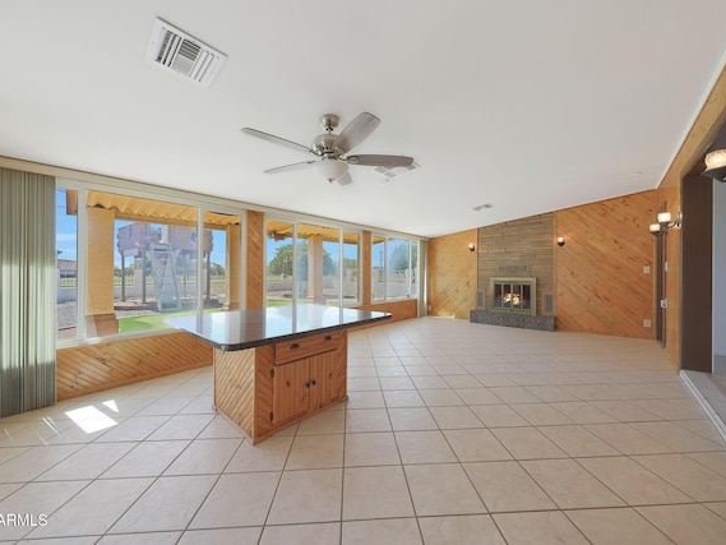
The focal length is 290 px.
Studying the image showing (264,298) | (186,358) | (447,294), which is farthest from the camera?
(447,294)

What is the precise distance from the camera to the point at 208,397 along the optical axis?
3035 mm

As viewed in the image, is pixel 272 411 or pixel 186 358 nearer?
pixel 272 411

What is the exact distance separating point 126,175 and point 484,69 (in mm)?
3598

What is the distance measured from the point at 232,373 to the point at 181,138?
204 centimetres

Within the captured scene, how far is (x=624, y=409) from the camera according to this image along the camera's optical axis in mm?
2715

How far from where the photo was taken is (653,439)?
222 cm

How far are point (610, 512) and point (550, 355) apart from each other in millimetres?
3324

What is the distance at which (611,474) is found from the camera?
6.06 feet

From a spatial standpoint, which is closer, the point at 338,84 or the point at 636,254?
the point at 338,84

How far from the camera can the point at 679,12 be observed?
5.38 feet

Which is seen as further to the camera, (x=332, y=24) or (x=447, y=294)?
(x=447, y=294)

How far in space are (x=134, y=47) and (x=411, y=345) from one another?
4.87m

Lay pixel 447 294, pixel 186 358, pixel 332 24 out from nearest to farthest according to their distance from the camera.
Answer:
pixel 332 24
pixel 186 358
pixel 447 294

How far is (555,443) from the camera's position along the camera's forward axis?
2.18 m

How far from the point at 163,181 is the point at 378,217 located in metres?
3.72

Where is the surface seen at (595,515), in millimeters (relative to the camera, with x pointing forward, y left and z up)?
(1545, -1223, -1277)

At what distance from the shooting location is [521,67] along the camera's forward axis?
1.92 meters

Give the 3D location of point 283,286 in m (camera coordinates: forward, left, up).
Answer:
(5.25, 1.41, -0.25)

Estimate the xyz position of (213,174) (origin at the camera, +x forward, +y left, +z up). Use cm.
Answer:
(331, 168, 110)

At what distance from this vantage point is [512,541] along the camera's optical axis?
1402mm

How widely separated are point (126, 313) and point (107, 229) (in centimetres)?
103

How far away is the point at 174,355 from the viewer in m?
3.77
